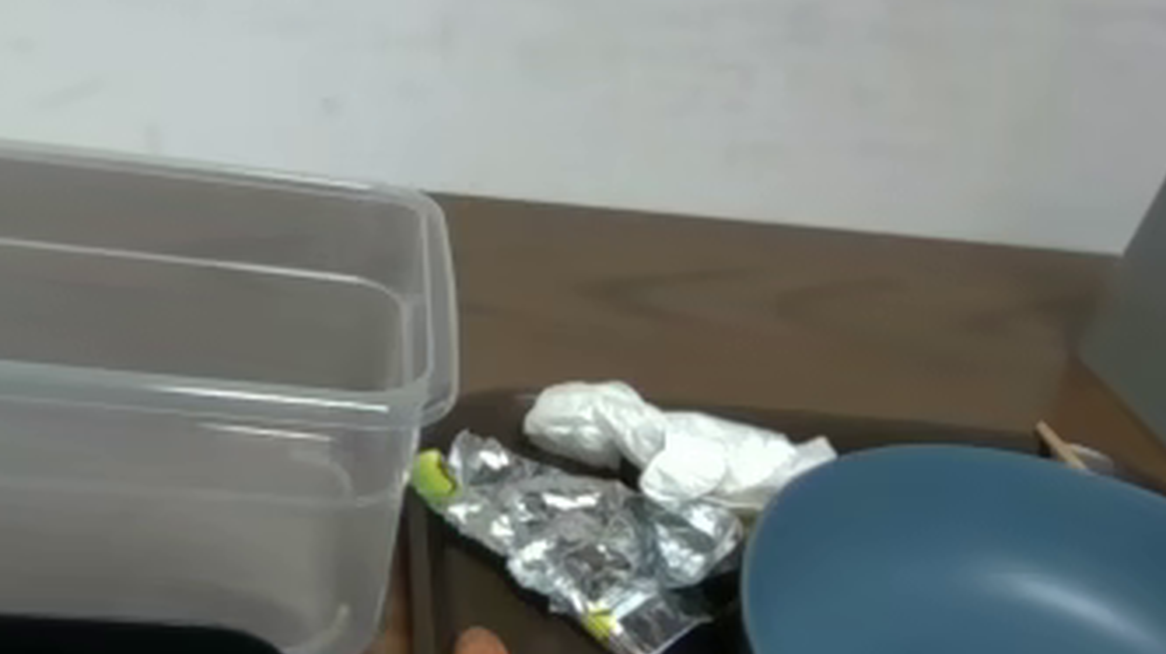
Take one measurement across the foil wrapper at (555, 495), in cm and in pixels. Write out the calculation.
True span ≈ 9.2 cm
Edges: (472, 433), (702, 605)
Span in the image = √((702 - 472)² + (605 - 433)²) = 287 px
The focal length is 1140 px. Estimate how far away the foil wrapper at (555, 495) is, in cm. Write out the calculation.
Distance from the camera = focal length × true span / span in the image = 1140 × 9.2 / 287 = 36.5 cm
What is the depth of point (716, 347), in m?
0.515
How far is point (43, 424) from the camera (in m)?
0.254
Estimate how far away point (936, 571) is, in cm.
36.4
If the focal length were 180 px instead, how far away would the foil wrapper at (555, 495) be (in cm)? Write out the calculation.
Distance from the camera = focal length × true span / span in the image = 180 × 9.2 / 287 = 5.8 cm
